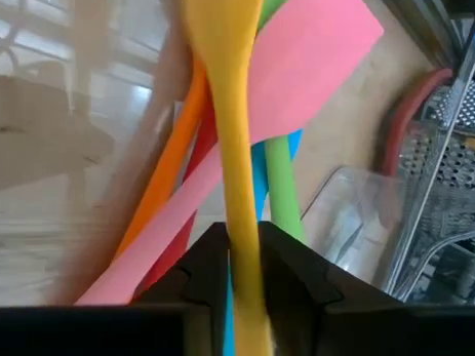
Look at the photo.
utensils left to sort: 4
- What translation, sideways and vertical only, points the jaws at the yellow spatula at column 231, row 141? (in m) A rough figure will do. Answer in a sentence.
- Jog 0.00 meters left and 0.03 meters up.
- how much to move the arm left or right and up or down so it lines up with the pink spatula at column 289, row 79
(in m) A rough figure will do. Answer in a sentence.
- Move 0.02 meters right and 0.05 meters up.
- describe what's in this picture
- A dark gripper is at a yellow utensil above a pile of colorful kitchen utensils, with a metal mesh basket and a clear plastic item off to the right.
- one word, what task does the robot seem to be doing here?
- grasping
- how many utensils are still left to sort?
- There are 4 utensils left to sort.
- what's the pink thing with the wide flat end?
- a pink spatula
